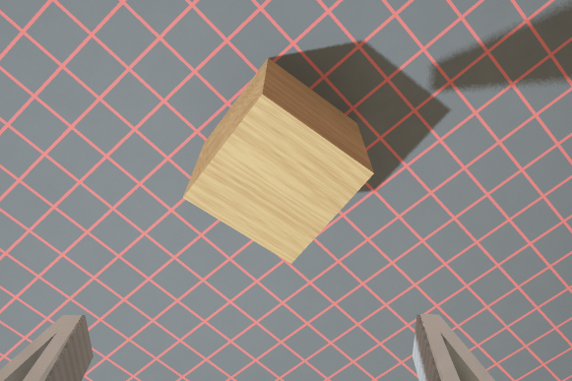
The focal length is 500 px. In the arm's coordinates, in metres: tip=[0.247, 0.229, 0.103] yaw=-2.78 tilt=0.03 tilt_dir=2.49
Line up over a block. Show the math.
Block: pixel (280, 163)
Where the gripper would land: (267, 165)
Offset right in the image ≈ 0.005 m
Offset up in the image ≈ 0.001 m
Image right, in the arm's axes = (cos(yaw), sin(yaw)) = (cos(-2.78), sin(-2.78)) = (-0.935, -0.354)
Image up, in the arm's axes = (-sin(yaw), cos(yaw)) = (0.354, -0.935)
Move = offset right * image right + offset up * image up = 0.005 * (-0.935, -0.354) + 0.001 * (0.354, -0.935) = (-0.004, -0.003) m
Goal = tip + move = (0.247, 0.229) + (-0.004, -0.003) = (0.243, 0.226) m
Length of the move = sqrt((-0.004)^2 + (-0.003)^2) = 0.005 m
Lined up to begin with (within 0.02 m)? 0.005 < 0.02, so yes
